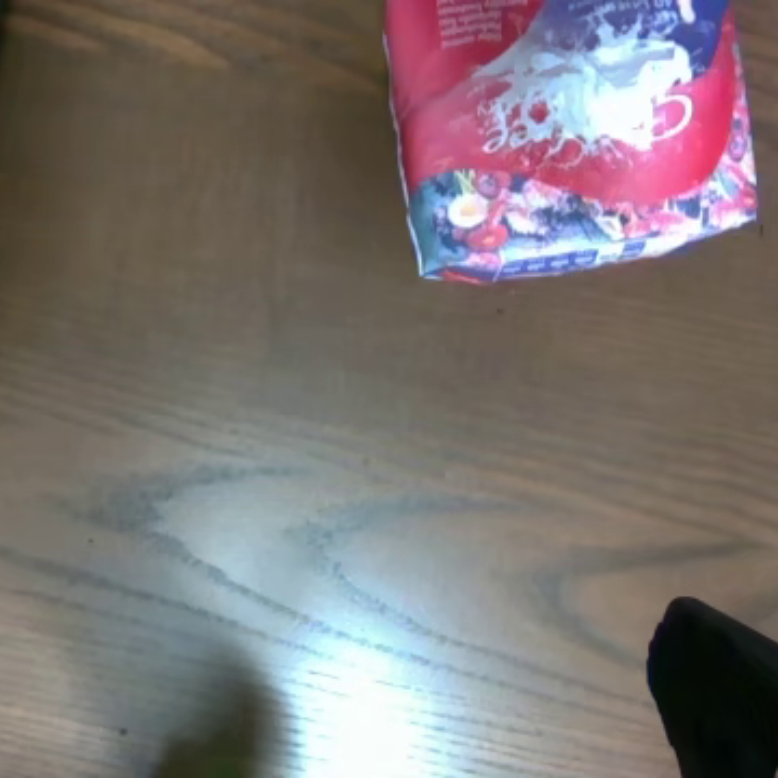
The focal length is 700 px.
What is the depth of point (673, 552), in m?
0.332
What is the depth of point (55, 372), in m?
0.344
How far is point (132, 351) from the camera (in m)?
0.341
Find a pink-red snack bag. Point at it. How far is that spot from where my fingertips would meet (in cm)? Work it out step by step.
Where the fingertips would meet: at (304, 639), depth ~ 9.5 cm
Pink-red snack bag: at (573, 106), depth ~ 26.2 cm
Forward = object depth - fingertip depth = 26.2 - 9.5 = 16.7 cm
Right of the fingertips ~ 9.9 cm
Down from the fingertips ~ -14.0 cm
Distance = sqrt(forward**2 + right**2 + down**2) = sqrt(16.7**2 + 9.9**2 + (-14.0)**2) = 23.9 cm
